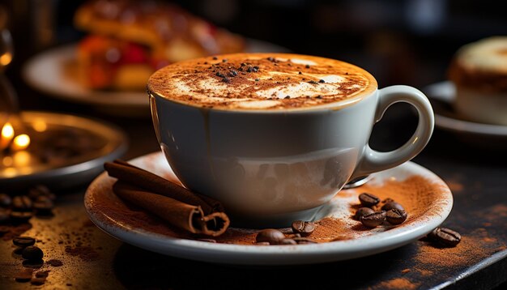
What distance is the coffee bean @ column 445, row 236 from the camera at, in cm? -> 48.0 centimetres
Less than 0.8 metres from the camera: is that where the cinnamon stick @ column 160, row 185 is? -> yes
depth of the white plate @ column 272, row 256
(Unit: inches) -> 16.5 inches
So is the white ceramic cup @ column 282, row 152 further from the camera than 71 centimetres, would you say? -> no
